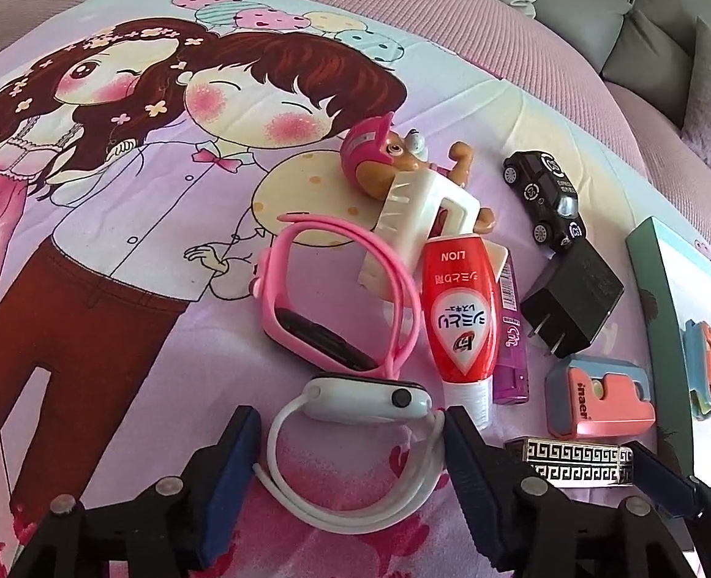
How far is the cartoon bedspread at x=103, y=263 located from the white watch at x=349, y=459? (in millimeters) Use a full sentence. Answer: distance from the cartoon bedspread at x=103, y=263 to the white watch at x=349, y=459 is roughly 123 mm
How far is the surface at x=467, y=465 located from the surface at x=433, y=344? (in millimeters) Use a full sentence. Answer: distance from the surface at x=467, y=465 to the surface at x=433, y=344 is roughly 53 mm
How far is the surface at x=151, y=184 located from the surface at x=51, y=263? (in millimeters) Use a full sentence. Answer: distance from the surface at x=151, y=184 to the surface at x=51, y=263 is roughly 60 mm
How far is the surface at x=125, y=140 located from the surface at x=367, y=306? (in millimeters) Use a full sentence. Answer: distance from the surface at x=125, y=140 to the surface at x=367, y=306 is roughly 154 mm
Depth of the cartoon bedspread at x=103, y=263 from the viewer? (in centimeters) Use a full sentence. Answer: From the lens, the cartoon bedspread at x=103, y=263 is about 13 cm away.
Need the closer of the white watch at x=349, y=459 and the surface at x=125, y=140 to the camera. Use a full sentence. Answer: Between the white watch at x=349, y=459 and the surface at x=125, y=140, the one closer to the camera is the white watch at x=349, y=459.
